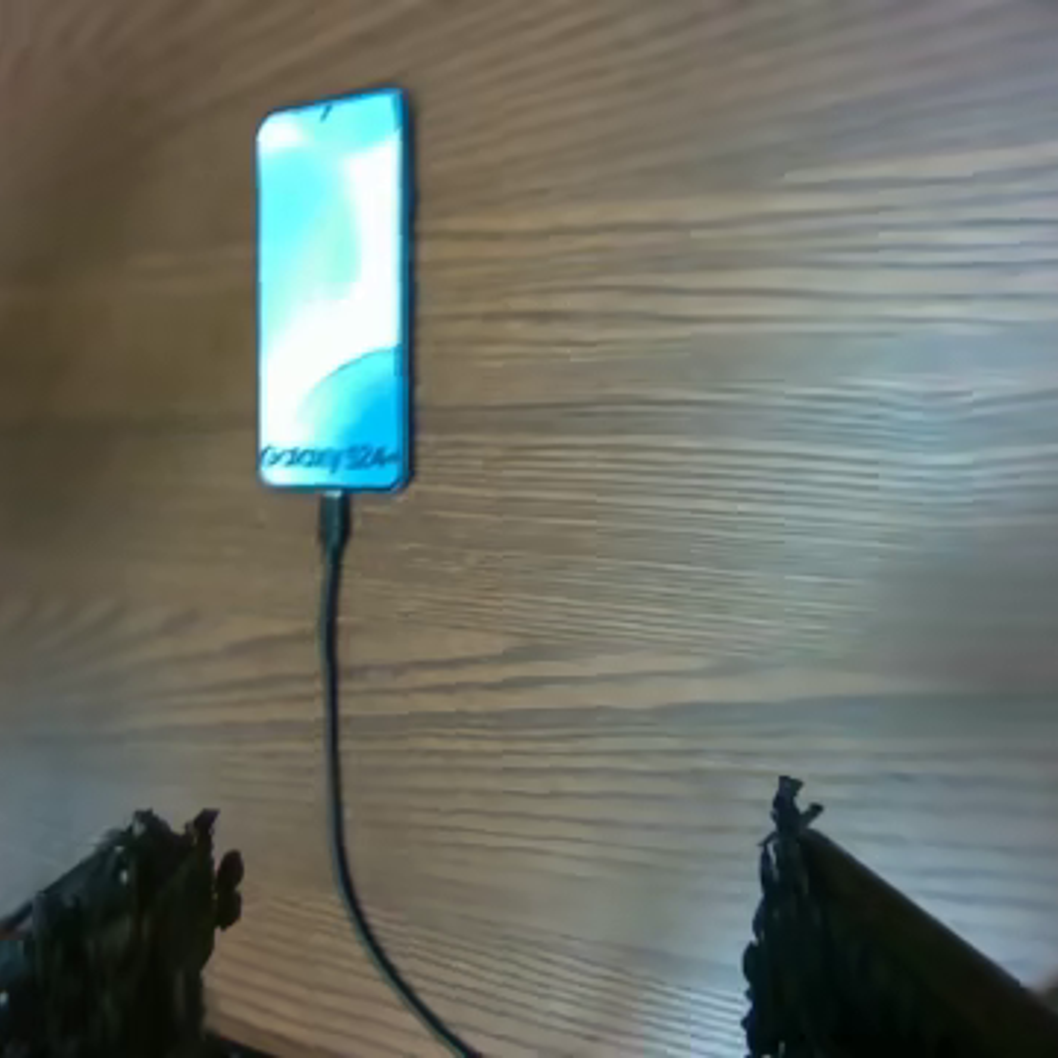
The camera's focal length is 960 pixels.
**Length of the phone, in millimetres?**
I'd guess 156 millimeters.

